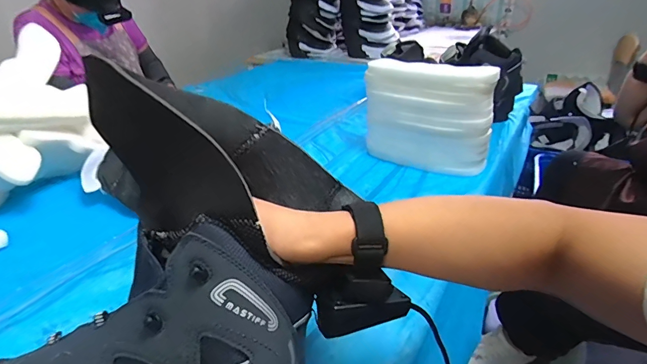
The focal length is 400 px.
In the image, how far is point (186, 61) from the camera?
2741 millimetres

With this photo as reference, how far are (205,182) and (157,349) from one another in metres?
0.107

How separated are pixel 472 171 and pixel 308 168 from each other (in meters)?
0.536

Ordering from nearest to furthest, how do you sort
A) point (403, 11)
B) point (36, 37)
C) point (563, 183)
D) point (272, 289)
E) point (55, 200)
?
point (272, 289)
point (55, 200)
point (36, 37)
point (563, 183)
point (403, 11)

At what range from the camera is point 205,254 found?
0.261 metres

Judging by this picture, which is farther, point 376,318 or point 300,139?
point 300,139

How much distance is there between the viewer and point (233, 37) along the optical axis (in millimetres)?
2707

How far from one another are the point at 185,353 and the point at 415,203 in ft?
0.630

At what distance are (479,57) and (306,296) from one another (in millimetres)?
926

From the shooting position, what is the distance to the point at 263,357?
0.260 meters

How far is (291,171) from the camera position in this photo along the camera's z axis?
1.259 ft

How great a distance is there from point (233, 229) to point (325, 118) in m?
0.917

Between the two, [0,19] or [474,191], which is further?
[0,19]

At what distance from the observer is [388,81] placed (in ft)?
2.640

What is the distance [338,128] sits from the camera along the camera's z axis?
1.088 m

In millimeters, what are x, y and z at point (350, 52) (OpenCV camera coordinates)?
(137, -643, 1950)

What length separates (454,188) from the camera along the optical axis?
804mm

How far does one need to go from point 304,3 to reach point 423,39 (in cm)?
103.1

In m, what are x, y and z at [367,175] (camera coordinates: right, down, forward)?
(0.095, -0.014, 0.849)

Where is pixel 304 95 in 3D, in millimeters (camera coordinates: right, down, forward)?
(-66, -314, 1438)

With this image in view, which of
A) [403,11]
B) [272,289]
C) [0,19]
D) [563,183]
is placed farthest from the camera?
[403,11]

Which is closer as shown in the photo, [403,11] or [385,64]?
[385,64]

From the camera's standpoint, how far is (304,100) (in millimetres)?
1385
